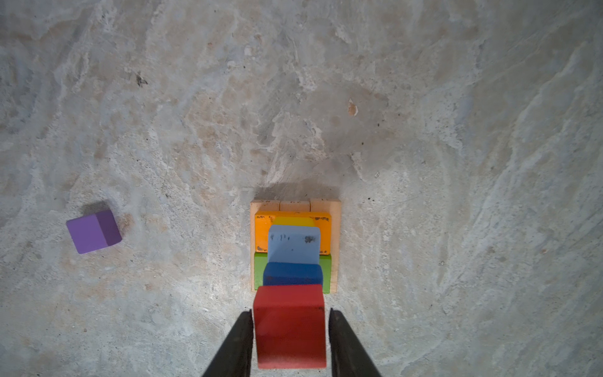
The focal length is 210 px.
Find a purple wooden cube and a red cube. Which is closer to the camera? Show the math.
Purple wooden cube: pixel (93, 229), depth ≈ 18.3 cm
Red cube: pixel (287, 307), depth ≈ 8.6 cm
Depths: 8.6 < 18.3
Answer: red cube
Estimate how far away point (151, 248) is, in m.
0.200
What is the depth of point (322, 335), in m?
0.087
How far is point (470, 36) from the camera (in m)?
0.159
